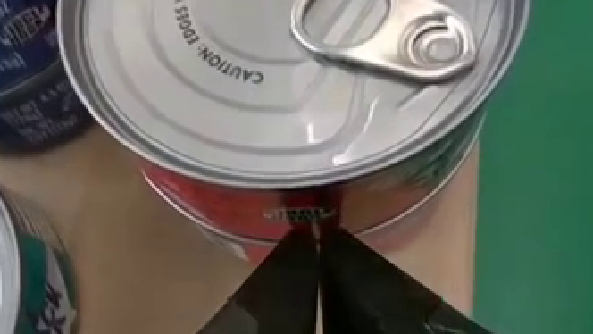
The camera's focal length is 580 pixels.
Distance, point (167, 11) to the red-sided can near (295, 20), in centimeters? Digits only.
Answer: 2.5
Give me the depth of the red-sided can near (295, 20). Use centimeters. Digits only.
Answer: 10.4
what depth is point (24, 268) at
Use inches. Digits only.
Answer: 4.8
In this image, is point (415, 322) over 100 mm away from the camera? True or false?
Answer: False
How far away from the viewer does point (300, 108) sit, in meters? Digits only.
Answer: 0.100
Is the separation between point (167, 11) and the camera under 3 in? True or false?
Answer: False
